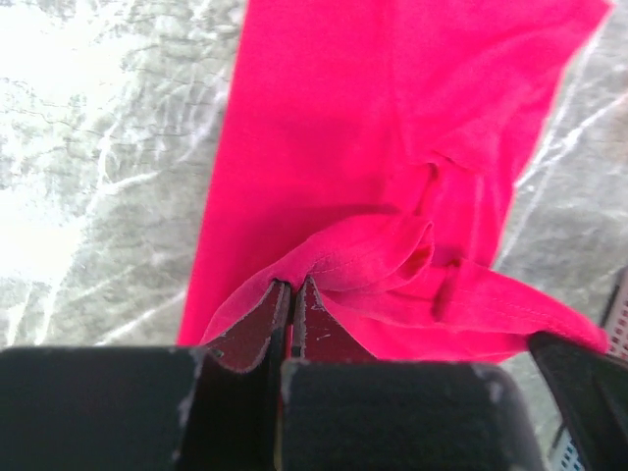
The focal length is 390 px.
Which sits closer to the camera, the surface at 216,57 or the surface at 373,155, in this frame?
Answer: The surface at 216,57
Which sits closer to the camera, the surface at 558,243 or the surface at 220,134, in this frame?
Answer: The surface at 220,134
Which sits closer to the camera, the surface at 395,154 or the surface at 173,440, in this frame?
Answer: The surface at 173,440
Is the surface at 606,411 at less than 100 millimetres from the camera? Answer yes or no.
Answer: No
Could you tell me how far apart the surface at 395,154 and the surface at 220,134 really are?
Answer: 107 millimetres
